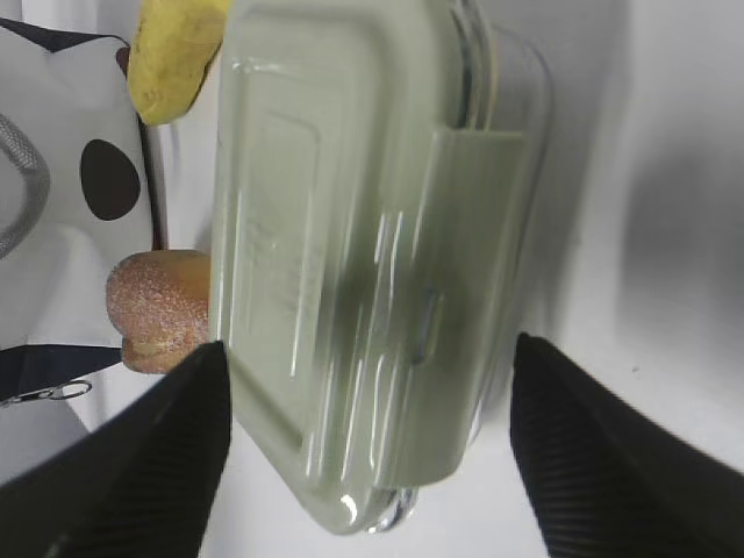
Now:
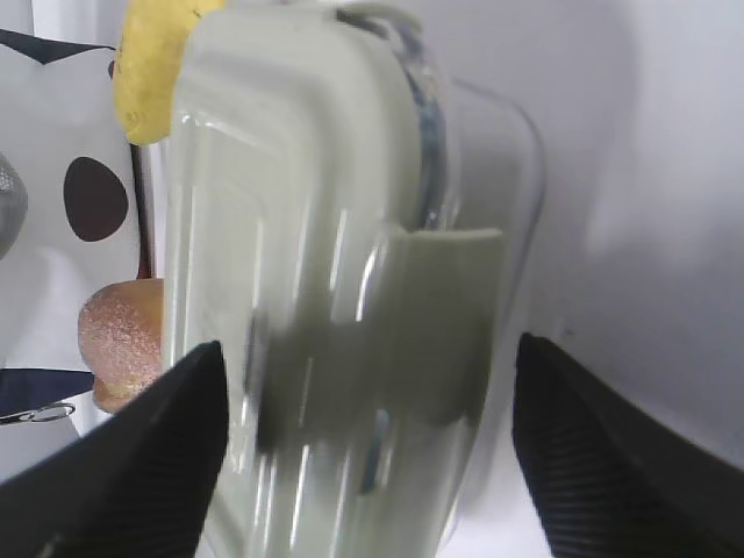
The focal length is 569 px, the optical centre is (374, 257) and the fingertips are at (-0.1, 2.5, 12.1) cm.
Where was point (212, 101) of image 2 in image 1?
[263, 46]
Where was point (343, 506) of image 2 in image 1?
[396, 378]
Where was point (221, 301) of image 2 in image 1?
[273, 227]
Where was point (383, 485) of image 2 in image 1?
[430, 355]
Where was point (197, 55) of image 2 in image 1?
[247, 8]
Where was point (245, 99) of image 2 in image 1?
[301, 36]
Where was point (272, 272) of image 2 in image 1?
[329, 187]
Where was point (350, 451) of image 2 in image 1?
[404, 326]
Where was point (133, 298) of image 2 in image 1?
[160, 261]
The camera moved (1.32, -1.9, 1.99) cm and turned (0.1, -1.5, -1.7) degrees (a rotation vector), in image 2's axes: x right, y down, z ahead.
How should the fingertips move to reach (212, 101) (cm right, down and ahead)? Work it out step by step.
Same point in image 1: (263, 46)
Lens distortion: small
With the camera's turn undone = (263, 46) rotated by (-0.1, 1.5, 1.7) degrees = (285, 45)
Disparity in x = 285 - 212 = 73 px
Pixels from centre = 285 - 374 = -89 px
Depth = (focal length * move right - pixels from centre * move ahead) / disparity = (569 * 1.32 - (-89) * 1.99) / 73 = (751.08 - (-177.11)) / 73 = 928.19 / 73 = 12.7 cm
Right of the camera = (x - centre x) * depth / focal length = (212 - 374) * 12.7 / 569 = -3.6 cm
Down from the camera = (y - centre y) * depth / focal length = (101 - 257) * 12.7 / 569 = -3.5 cm
From the fingertips = (right, down, depth) - fingertips = (-3.6, -3.5, 12.7) - (-0.1, 2.5, 12.1) = (-3.5, -6.0, 0.6) cm
Is that point where the fingertips would close? no
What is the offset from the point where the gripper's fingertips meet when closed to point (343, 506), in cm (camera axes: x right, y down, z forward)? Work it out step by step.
Same point in image 1: (396, 378)
Lens distortion: small
With the camera's turn undone = (396, 378) rotated by (-0.1, 1.5, 1.7) degrees = (407, 380)
Disparity in y = 380 - 506 = -126 px
Pixels from centre = 380 - 257 = 123 px
Depth = (focal length * move down - pixels from centre * move ahead) / disparity = (569 * (-1.9) - 123 * 1.99) / (-126) = (-1081.1 - 244.77) / (-126) = -1325.87 / (-126) = 10.5 cm
Right of the camera = (x - centre x) * depth / focal length = (343 - 374) * 10.5 / 569 = -0.6 cm
Down from the camera = (y - centre y) * depth / focal length = (506 - 257) * 10.5 / 569 = 4.6 cm
From the fingertips = (right, down, depth) - fingertips = (-0.6, 4.6, 10.5) - (-0.1, 2.5, 12.1) = (-0.5, 2.1, -1.6) cm
Is that point where the fingertips would close? maybe
